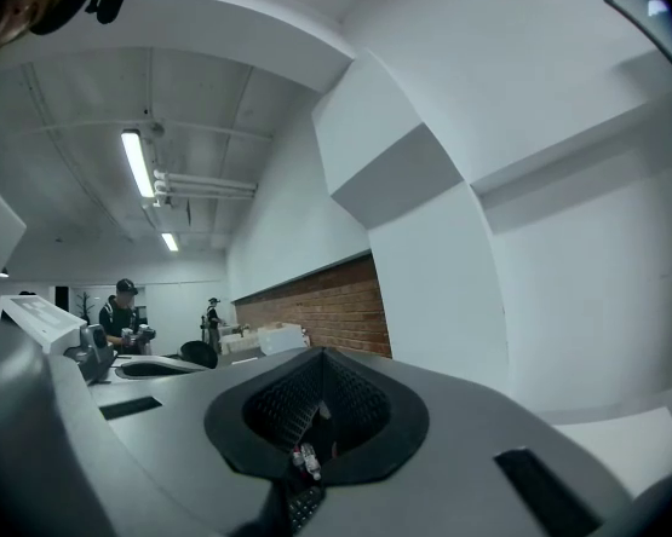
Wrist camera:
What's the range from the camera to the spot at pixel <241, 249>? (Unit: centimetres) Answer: 311 cm
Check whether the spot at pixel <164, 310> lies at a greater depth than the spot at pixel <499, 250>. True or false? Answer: true
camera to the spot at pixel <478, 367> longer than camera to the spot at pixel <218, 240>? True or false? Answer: false
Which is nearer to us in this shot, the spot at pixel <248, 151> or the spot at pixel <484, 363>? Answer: the spot at pixel <484, 363>
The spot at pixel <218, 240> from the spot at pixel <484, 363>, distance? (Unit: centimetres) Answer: 519 cm
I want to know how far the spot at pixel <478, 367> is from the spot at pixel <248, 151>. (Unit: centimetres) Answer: 276 cm
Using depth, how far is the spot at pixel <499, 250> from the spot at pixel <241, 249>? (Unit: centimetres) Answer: 348 cm
